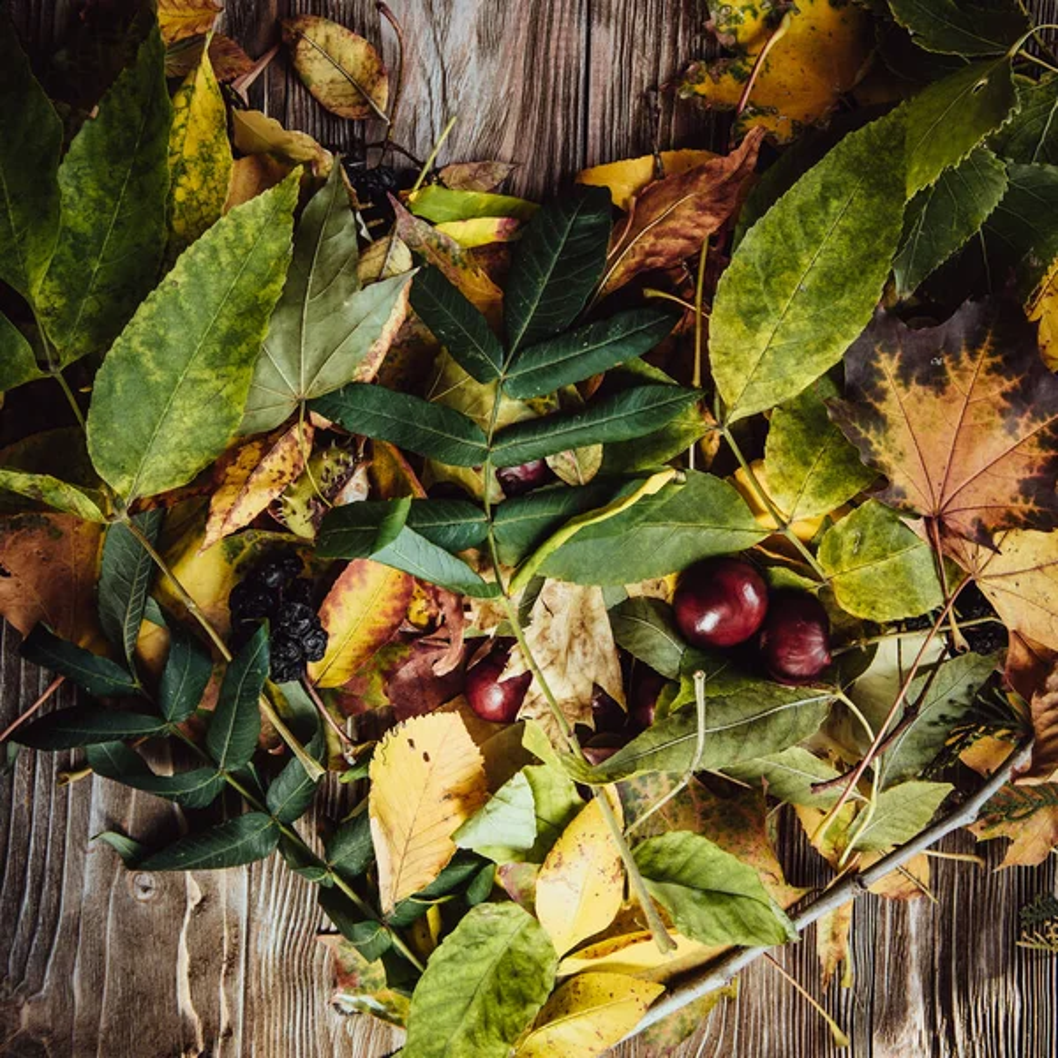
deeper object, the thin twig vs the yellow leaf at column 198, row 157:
the thin twig
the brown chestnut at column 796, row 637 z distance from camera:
47.6 cm
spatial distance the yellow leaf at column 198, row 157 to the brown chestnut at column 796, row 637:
22.9 cm
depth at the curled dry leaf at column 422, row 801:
47.6 cm
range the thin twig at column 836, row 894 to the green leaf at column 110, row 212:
31.6 cm
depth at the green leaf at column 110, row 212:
42.9 cm
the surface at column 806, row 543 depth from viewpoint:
49.4 cm
